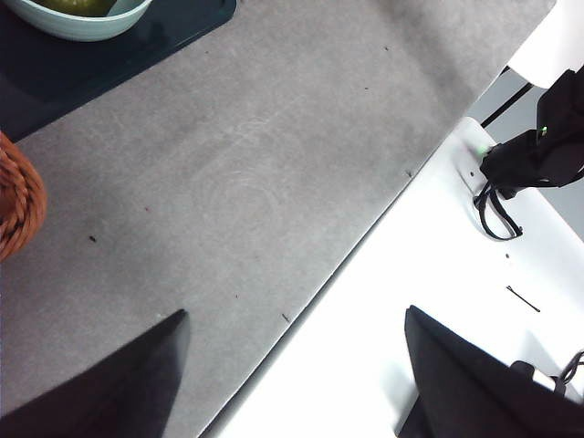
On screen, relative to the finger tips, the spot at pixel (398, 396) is lower.
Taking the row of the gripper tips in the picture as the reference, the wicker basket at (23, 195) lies above it.
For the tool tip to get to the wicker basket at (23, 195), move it 0.154 m left, 0.002 m up and 0.116 m forward.
